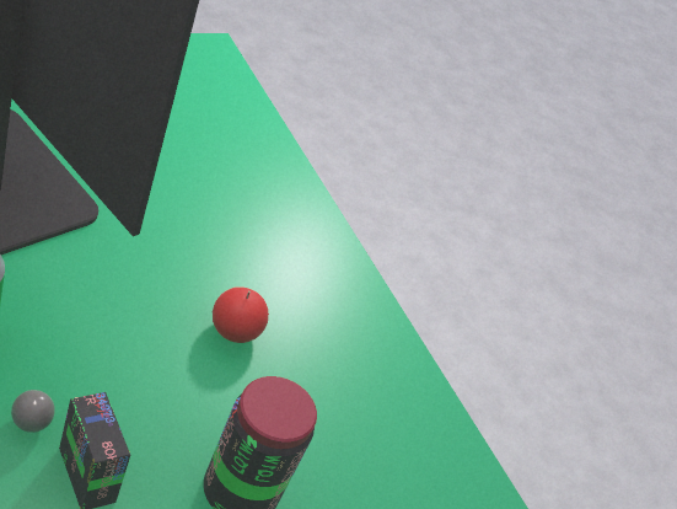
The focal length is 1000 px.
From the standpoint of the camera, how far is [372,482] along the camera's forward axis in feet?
3.381

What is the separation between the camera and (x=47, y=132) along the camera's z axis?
3.354 ft

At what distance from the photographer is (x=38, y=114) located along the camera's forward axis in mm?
1024

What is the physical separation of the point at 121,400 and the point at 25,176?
12.80 inches

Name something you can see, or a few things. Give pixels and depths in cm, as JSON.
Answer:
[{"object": "box", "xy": [93, 450], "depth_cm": 85.8}, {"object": "jar", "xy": [259, 449], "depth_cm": 86.4}, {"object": "ball", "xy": [32, 411], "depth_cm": 91.9}]

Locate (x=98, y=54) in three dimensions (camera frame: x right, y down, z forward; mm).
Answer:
(-219, -183, 910)

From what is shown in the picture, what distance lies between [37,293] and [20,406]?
17.6cm

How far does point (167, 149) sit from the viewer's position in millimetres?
1298

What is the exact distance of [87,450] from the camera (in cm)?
86.2

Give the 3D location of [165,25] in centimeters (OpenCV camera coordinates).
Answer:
(-14.4, -19.0, 82.6)

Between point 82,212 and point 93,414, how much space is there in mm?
342

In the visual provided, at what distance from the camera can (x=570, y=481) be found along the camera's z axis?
2065mm

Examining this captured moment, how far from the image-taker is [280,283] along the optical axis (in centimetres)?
119.1

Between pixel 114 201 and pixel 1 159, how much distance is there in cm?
21.1

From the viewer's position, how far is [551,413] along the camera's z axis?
218.4 cm
